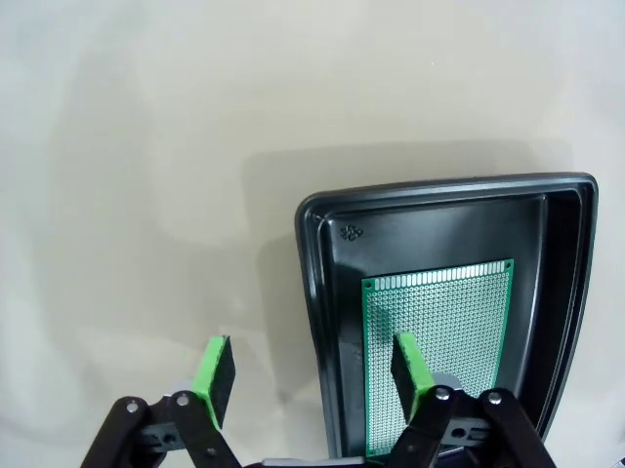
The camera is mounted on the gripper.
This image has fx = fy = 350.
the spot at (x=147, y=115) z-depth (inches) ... 5.2
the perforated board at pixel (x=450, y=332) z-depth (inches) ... 6.6
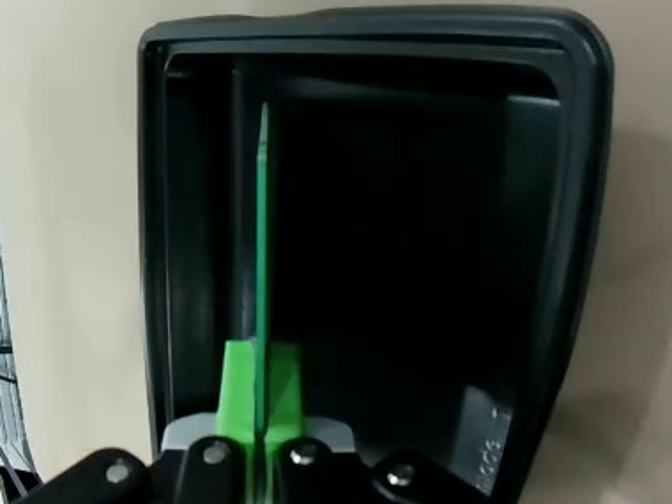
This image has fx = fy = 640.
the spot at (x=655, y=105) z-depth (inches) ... 4.3
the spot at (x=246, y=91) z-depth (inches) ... 7.5
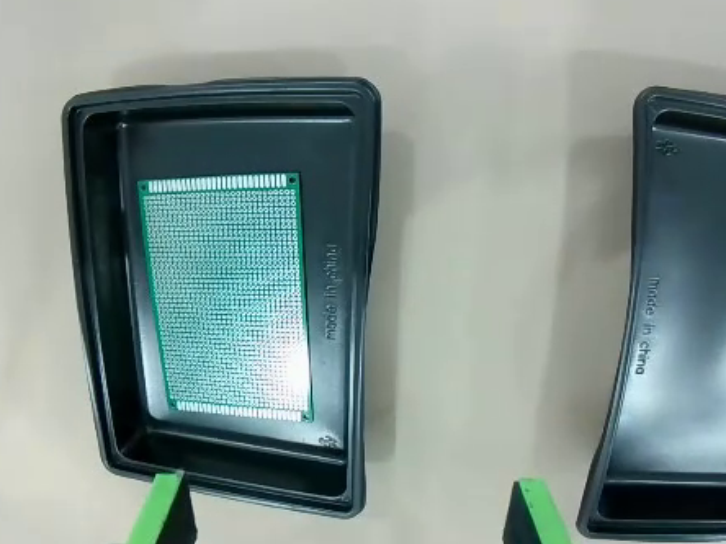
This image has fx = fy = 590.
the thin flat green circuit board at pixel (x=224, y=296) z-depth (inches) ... 10.6
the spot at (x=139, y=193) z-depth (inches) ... 10.4
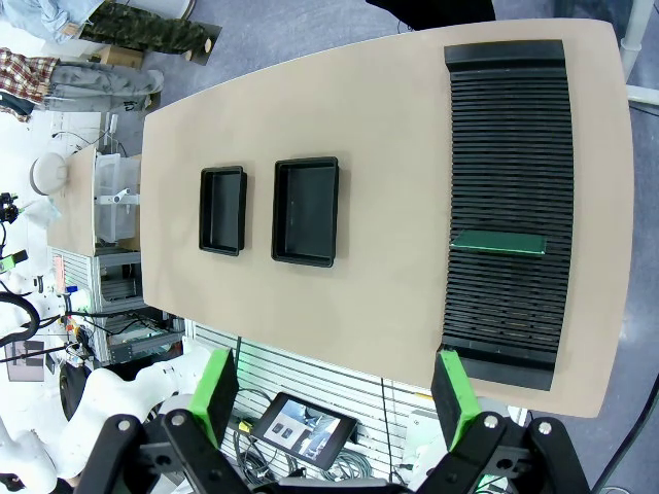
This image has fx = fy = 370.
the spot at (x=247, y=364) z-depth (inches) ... 40.3
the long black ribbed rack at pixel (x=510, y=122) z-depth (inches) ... 17.7
